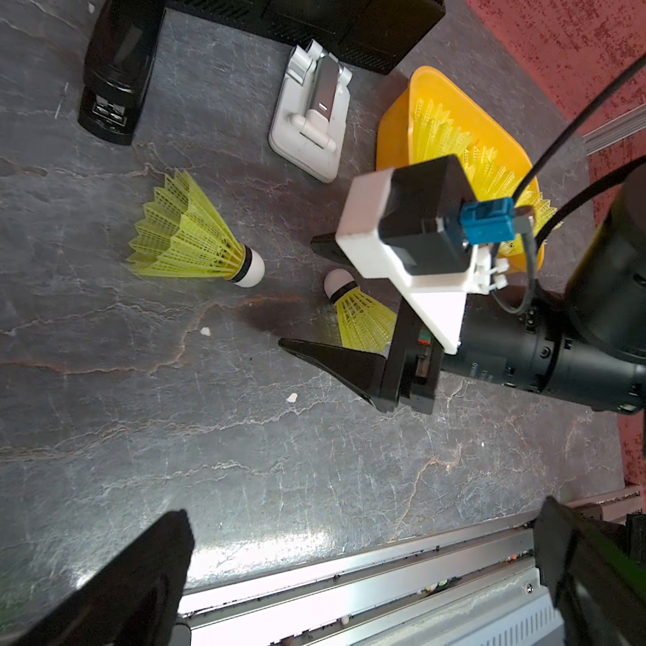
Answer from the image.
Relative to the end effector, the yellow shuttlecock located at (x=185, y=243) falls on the left.
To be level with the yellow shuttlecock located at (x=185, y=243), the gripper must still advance 13.6 centimeters.
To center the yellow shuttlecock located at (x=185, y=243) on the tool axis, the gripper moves 10.0 centimeters to the left and 3.3 centimeters up.
